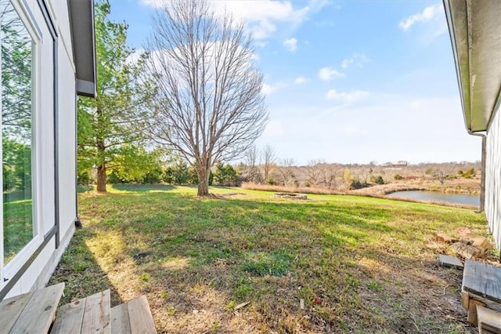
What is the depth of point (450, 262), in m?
3.221
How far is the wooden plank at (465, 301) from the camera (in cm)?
201.2
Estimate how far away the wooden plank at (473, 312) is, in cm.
197.2
